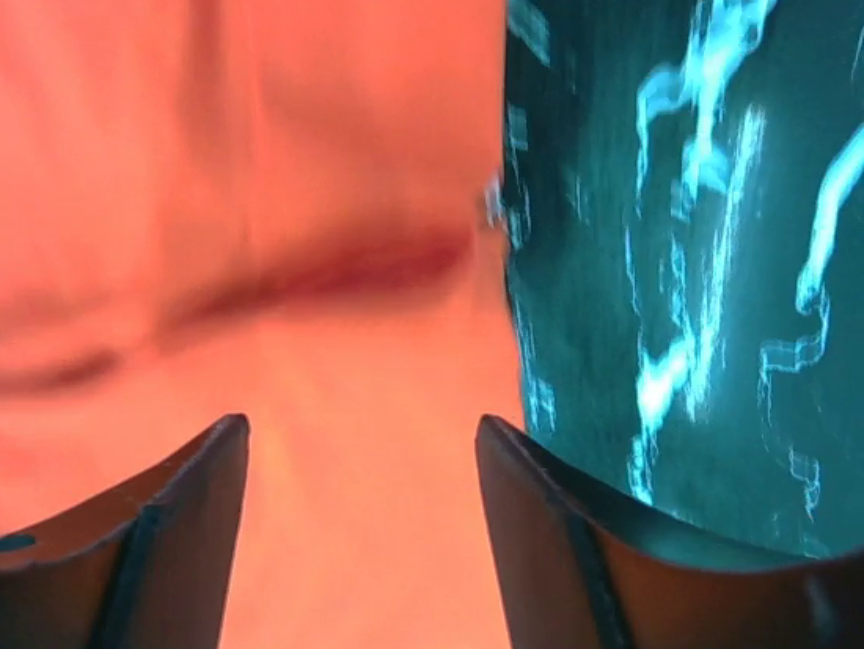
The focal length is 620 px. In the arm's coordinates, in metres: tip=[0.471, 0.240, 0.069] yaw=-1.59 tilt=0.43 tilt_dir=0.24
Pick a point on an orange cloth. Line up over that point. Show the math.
Orange cloth: at (170, 197)
Going straight down, the gripper lands at: (380, 345)
Gap right in the image ≈ -0.062 m
Gap up in the image ≈ 0.045 m
Image right, in the arm's axes = (cos(yaw), sin(yaw)) = (cos(-1.59), sin(-1.59)) = (-0.019, -1.000)
Image up, in the arm's axes = (-sin(yaw), cos(yaw)) = (1.000, -0.019)
Move = gap right × image right + gap up × image up = -0.062 × (-0.019, -1.000) + 0.045 × (1.000, -0.019) = (0.046, 0.061) m
Goal = tip + move = (0.471, 0.240) + (0.046, 0.061) = (0.517, 0.301) m
Distance to move = √(0.046² + 0.061²) = 0.076 m
Lined up to begin with (within 0.02 m)? 0.076 ≥ 0.02, so no
